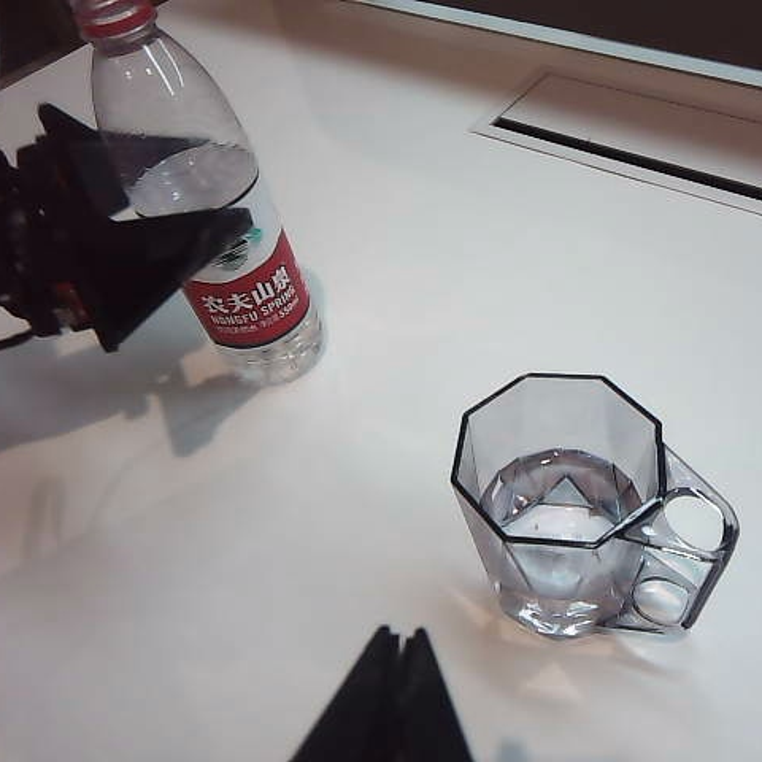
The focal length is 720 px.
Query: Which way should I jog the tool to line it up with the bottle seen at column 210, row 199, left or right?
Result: left
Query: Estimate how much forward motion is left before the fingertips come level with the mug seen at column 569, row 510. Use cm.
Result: approx. 20.2 cm
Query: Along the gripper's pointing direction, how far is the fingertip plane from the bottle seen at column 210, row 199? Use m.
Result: approx. 0.275 m
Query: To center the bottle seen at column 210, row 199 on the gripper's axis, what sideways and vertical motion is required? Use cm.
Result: left: 12.2 cm and down: 2.6 cm
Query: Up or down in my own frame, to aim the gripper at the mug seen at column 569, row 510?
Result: down
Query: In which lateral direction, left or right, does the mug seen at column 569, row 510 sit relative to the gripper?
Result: right
